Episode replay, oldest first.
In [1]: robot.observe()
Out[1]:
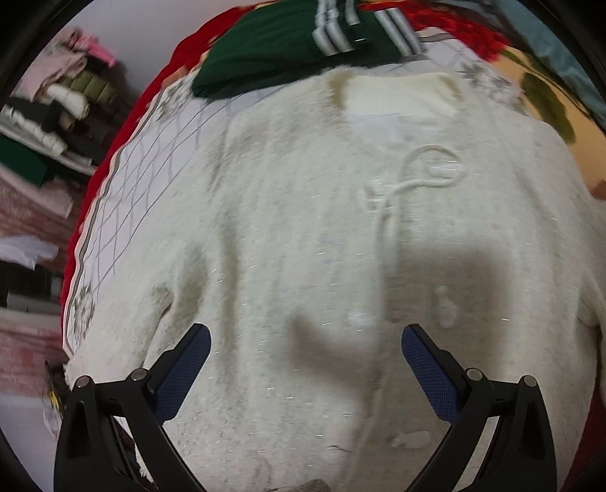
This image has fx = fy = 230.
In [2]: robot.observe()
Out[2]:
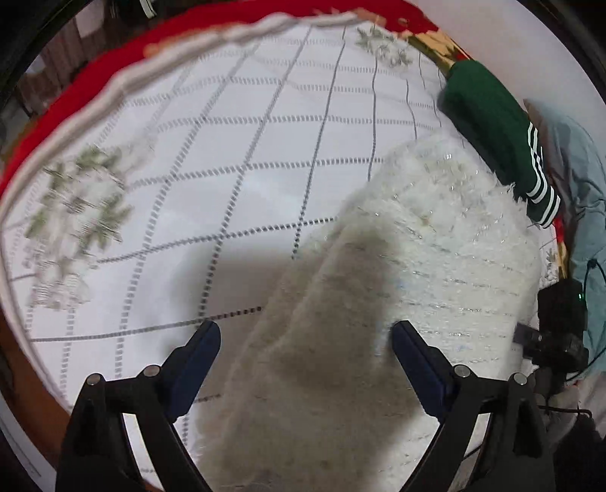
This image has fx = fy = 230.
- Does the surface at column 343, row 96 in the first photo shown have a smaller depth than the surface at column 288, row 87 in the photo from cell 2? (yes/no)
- no
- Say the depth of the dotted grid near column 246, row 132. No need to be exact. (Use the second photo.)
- approximately 6 inches
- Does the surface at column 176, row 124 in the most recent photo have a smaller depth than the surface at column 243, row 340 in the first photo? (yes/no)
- yes
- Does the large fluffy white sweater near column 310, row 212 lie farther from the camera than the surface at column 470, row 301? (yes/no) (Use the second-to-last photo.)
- yes
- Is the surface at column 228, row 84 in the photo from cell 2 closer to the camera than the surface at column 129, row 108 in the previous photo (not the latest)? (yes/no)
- yes
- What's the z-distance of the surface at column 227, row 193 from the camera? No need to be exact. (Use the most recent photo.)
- approximately 6 inches
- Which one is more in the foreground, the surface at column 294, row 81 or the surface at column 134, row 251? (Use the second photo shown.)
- the surface at column 134, row 251
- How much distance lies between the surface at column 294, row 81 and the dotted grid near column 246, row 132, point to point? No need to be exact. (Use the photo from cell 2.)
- approximately 3 inches
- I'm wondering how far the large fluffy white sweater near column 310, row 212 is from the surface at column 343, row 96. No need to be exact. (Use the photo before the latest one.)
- approximately 6 inches
